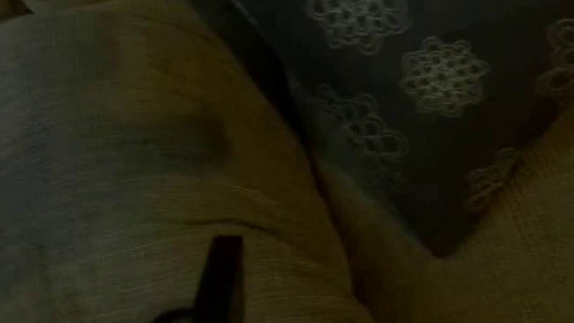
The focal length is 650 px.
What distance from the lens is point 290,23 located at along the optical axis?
1.601ft

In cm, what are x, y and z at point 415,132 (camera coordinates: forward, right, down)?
(46.1, 9.1, -2.0)

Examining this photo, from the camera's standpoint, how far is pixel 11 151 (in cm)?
57.6

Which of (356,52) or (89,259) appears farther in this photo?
(89,259)

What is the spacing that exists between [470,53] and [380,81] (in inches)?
2.53

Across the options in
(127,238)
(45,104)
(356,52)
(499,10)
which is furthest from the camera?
(45,104)

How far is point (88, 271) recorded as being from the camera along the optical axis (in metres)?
0.516

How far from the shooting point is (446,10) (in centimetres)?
42.4

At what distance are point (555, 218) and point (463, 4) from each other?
0.564 ft

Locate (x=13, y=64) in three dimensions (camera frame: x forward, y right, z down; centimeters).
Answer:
(61.4, -25.3, -8.9)

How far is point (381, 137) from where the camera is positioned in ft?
1.570

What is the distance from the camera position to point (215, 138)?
557 mm

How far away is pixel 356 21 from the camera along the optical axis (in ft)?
1.482

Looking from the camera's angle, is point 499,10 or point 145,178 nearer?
point 499,10

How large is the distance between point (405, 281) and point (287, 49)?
20.3cm

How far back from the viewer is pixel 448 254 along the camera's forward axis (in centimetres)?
49.5

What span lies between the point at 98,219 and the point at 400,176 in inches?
9.51

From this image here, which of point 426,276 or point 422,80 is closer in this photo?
point 422,80

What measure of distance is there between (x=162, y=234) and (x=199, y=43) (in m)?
0.212

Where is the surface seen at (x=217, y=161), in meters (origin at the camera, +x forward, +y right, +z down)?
(0.539, -0.058, 0.000)

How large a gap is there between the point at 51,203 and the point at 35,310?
8.7 cm

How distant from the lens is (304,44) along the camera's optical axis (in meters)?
0.487

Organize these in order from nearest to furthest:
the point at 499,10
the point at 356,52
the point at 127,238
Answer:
1. the point at 499,10
2. the point at 356,52
3. the point at 127,238
